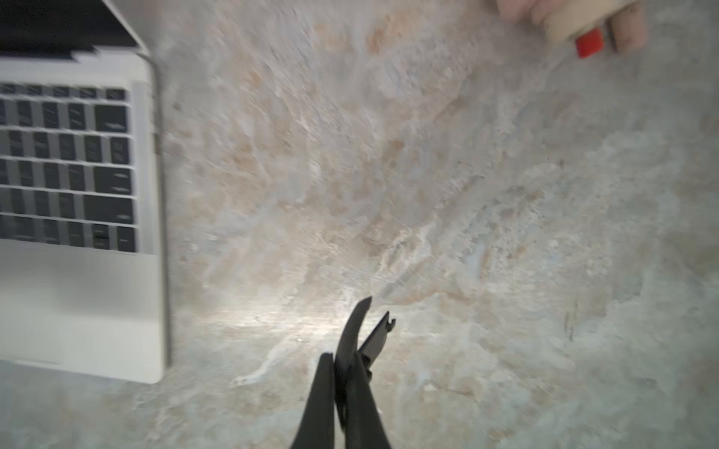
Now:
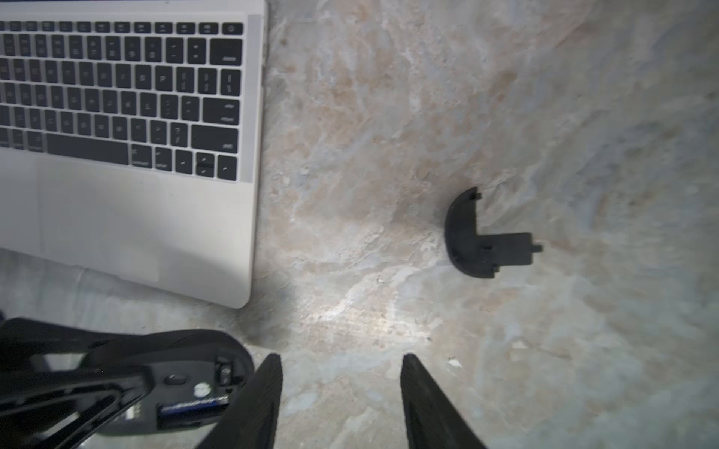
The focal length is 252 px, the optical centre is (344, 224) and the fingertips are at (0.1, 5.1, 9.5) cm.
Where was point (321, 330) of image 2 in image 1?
[247, 393]
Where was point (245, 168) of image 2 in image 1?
[145, 239]
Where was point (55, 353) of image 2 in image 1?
out of view
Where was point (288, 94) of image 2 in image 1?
[187, 159]
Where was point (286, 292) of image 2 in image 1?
[206, 359]
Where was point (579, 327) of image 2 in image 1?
[478, 366]
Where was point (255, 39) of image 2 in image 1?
[141, 106]
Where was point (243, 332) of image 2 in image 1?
[166, 402]
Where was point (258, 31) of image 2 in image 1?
[144, 99]
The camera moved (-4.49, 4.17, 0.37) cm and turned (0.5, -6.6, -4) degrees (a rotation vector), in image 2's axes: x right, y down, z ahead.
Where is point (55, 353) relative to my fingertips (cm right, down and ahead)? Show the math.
Same point in image 1: out of view, so can't triangulate
Depth ≈ 15.6 cm
Right of the camera ≈ -17.9 cm
Down from the camera ≈ 7.5 cm
From the fingertips = (right, down, depth) − fingertips = (-17.9, 7.5, 15.6) − (0.1, 5.1, 9.5) = (-18.0, 2.4, 6.1) cm
Between the fingers? no
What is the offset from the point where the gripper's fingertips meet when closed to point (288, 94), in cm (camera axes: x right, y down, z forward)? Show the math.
Same point in image 1: (187, 159)
Lens distortion: small
Corrected for the turn = (187, 159) rotated by (-0.5, 6.6, 4) degrees = (229, 156)
Disparity in y = 156 − 94 = 62 px
Pixels from centre = 156 − 224 = -68 px
Depth = (focal length × move down − pixels from centre × move ahead) ÷ disparity = (252 × 4.17 − (-68) × 0.37) ÷ 62 = (1050.84 − (-25.16)) ÷ 62 = 1076 ÷ 62 = 17.4 cm
Right of the camera ≈ -3.8 cm
Down from the camera ≈ -8.4 cm
From the fingertips = (right, down, depth) − fingertips = (-3.8, -8.4, 17.4) − (0.1, 5.1, 9.5) = (-3.9, -13.5, 7.9) cm
Between the fingers? no
